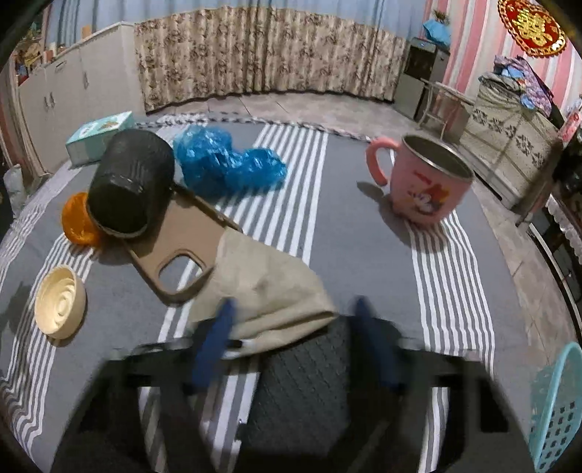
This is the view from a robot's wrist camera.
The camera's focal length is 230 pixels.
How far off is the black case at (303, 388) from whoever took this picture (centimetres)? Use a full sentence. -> The z-distance from the camera to the black case at (303, 388) is 9.5 cm.
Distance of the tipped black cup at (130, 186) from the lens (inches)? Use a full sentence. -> From where the picture was taken, the tipped black cup at (130, 186) is about 4.8 in away.
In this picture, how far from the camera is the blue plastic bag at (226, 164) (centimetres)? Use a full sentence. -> The estimated depth of the blue plastic bag at (226, 164) from the camera is 17.5 cm.
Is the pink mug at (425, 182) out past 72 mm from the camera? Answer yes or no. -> Yes.
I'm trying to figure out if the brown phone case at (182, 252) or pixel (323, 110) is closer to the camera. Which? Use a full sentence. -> Between the brown phone case at (182, 252) and pixel (323, 110), the one that comes first in depth is the brown phone case at (182, 252).
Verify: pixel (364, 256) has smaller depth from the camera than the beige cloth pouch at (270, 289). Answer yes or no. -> No.
